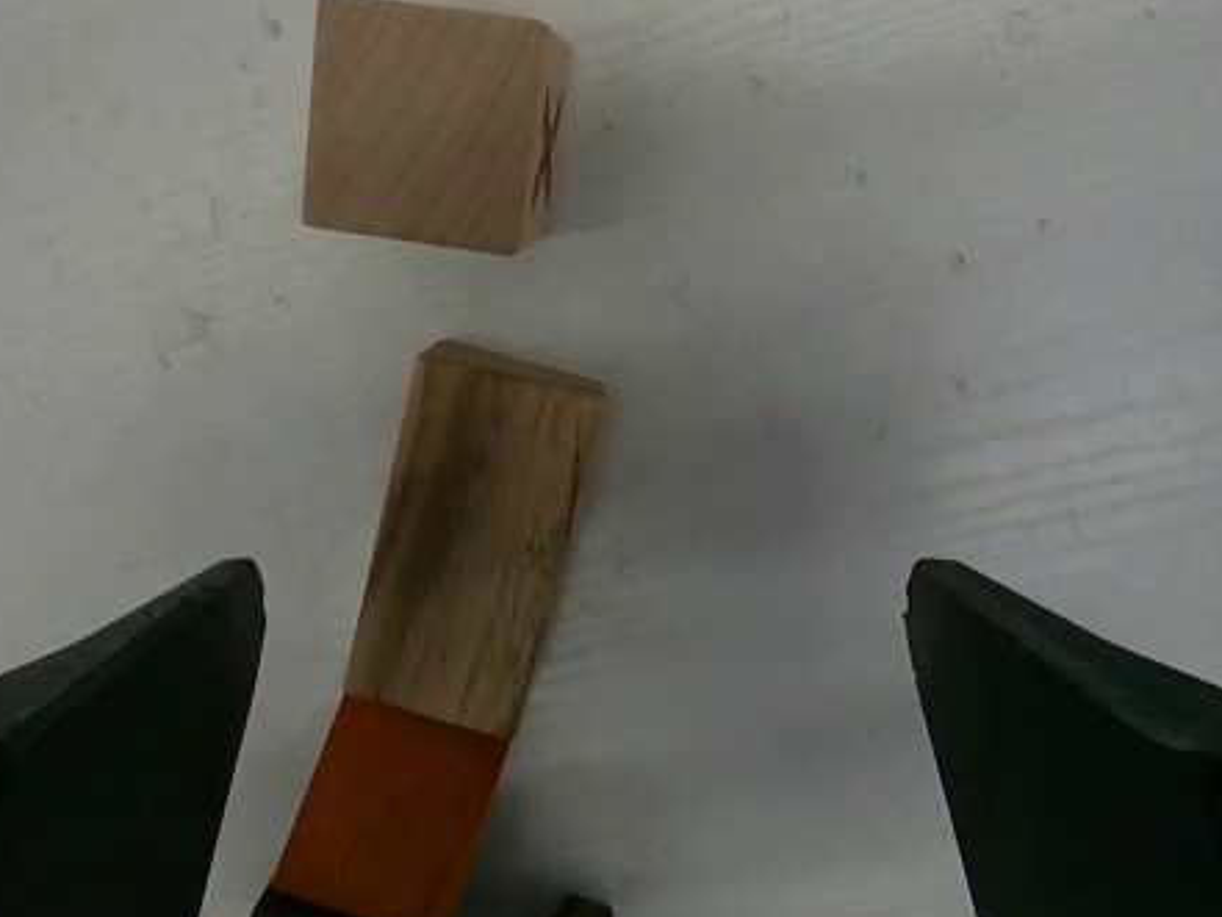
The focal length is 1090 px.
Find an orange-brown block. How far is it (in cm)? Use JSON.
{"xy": [392, 818], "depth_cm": 18.0}
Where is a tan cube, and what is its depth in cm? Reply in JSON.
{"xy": [433, 106], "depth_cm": 13.9}
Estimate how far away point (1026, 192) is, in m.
0.162
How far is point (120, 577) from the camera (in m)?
0.190
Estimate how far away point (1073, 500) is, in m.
0.173
